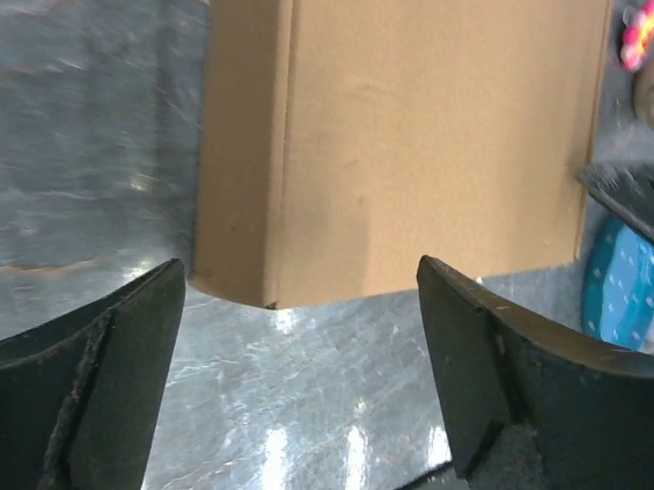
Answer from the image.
the box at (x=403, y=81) sideways correction (cm; positive means right) = +4.3
gripper approach distance the box (cm) = 8.2
